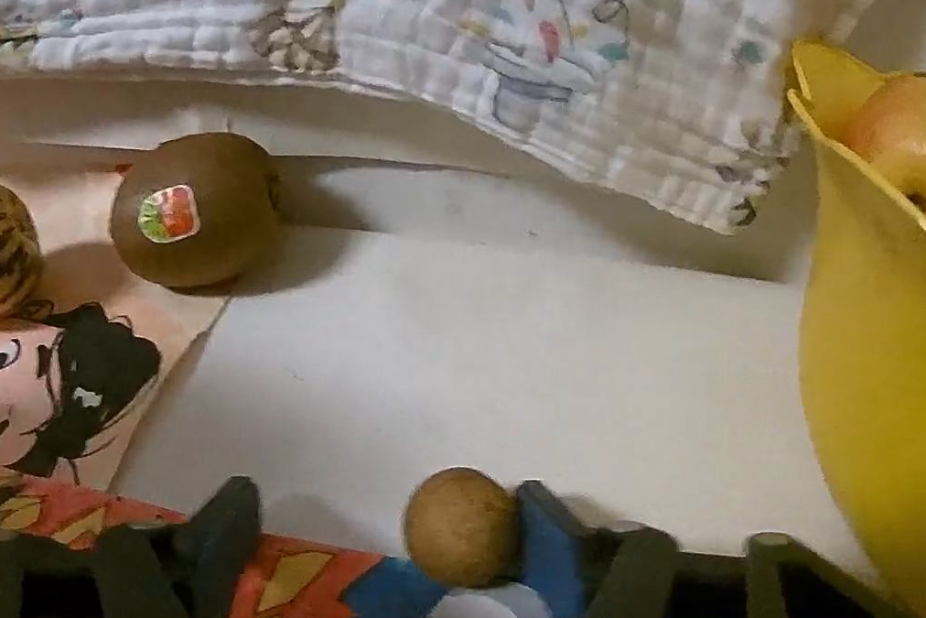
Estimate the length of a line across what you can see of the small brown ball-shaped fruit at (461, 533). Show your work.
Actual size ≈ 2.7 cm
Edge pixels: (461, 468), (461, 586)
Apparent size = 586 - 468 = 118 px
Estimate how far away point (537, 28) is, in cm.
18.2
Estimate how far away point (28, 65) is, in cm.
22.4
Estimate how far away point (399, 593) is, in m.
0.148
